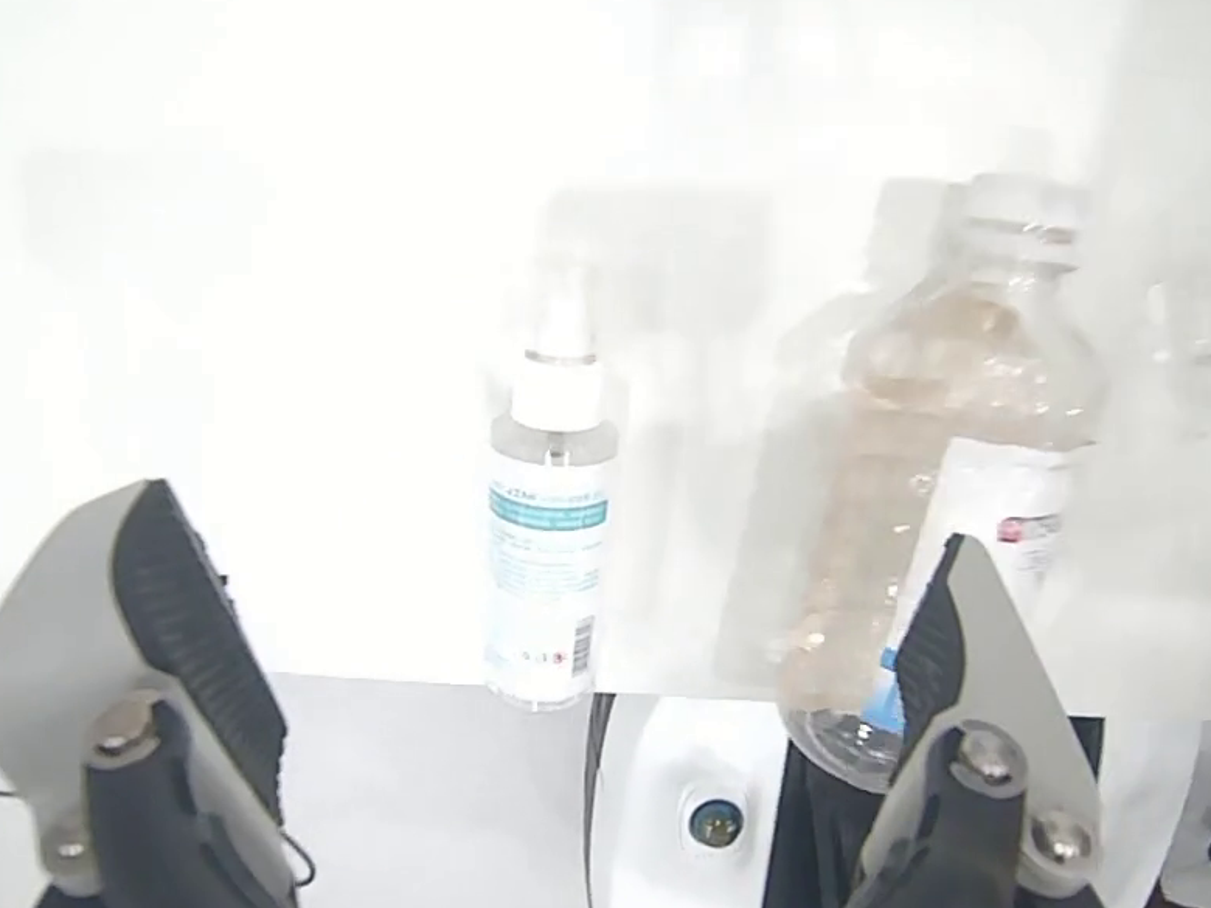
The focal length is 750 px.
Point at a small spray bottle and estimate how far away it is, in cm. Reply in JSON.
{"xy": [555, 449], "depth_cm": 21.3}
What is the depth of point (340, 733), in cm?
102.4
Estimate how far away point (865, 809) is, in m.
0.755
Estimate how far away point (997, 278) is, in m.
0.194
